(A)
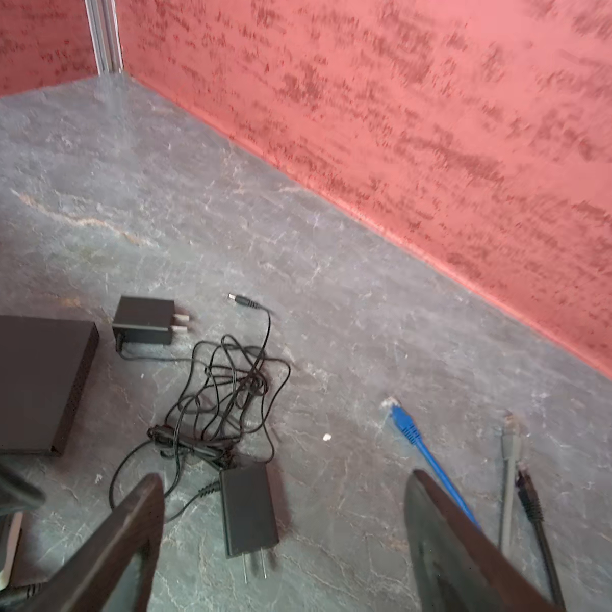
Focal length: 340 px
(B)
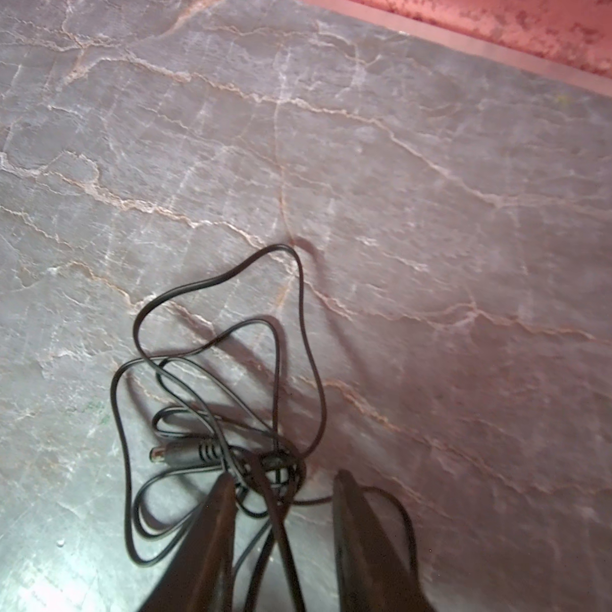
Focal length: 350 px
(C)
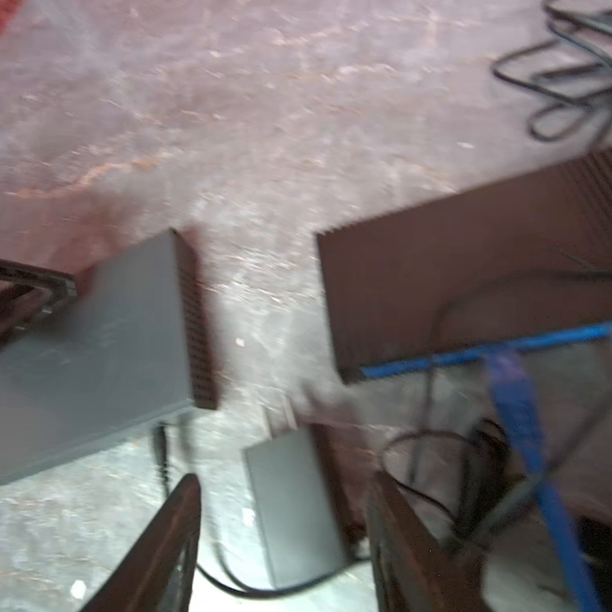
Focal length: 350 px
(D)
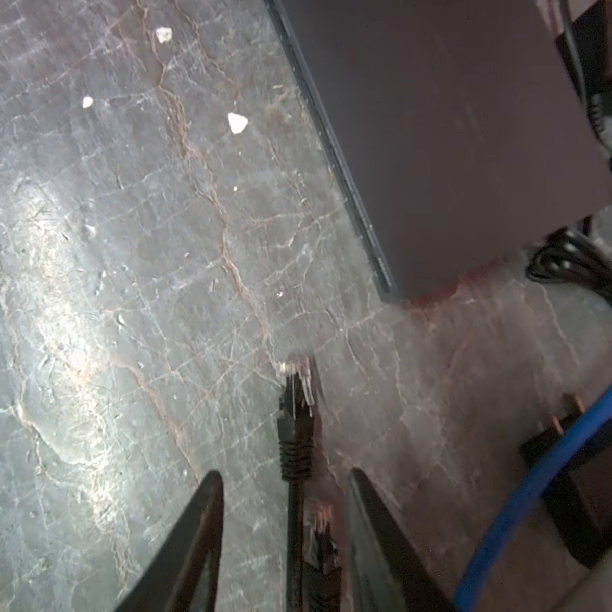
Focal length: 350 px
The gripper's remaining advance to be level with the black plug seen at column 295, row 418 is 1.5 inches.
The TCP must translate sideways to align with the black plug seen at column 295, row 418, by 0.3 inches right.
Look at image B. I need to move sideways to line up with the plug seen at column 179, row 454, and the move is 1.4 inches left.
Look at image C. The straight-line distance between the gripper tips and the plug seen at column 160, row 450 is 4.0 inches.
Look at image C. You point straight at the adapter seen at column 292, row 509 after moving 0.3 inches right and 1.8 inches down.
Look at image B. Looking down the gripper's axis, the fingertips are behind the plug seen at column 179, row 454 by 1.2 inches.
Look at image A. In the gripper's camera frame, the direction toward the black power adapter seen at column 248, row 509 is down.
